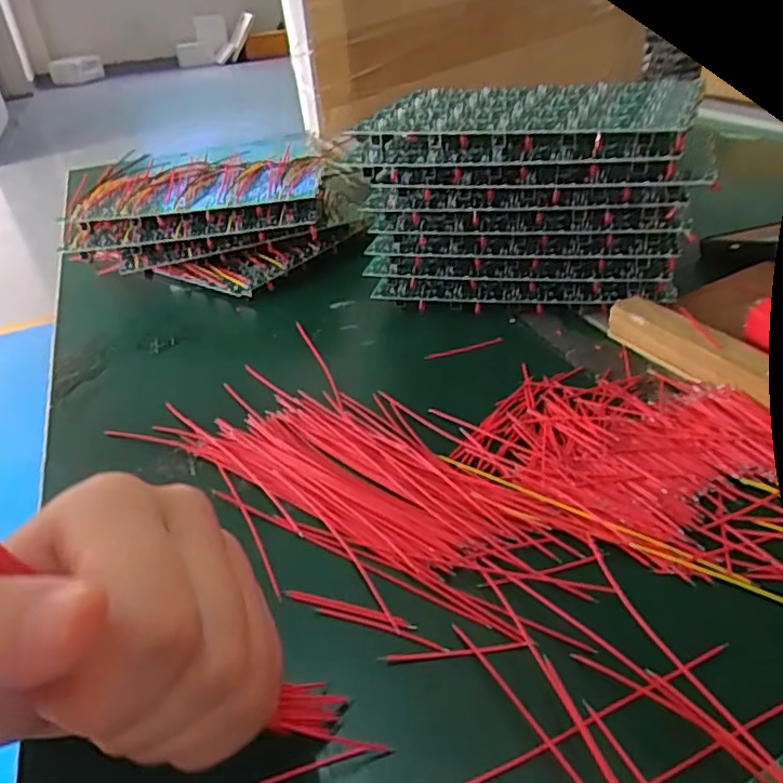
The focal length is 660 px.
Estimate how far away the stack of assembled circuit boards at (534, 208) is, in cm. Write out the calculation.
Endpoints: (368, 194), (716, 181)
Actual size ≈ 20.5 cm
Apparent size = sqrt((716 - 368)^2 + (194 - 181)^2) = 348 px
Depth = focal length * actual size / apparent size = 660 * 20.5 / 348 = 38.9 cm
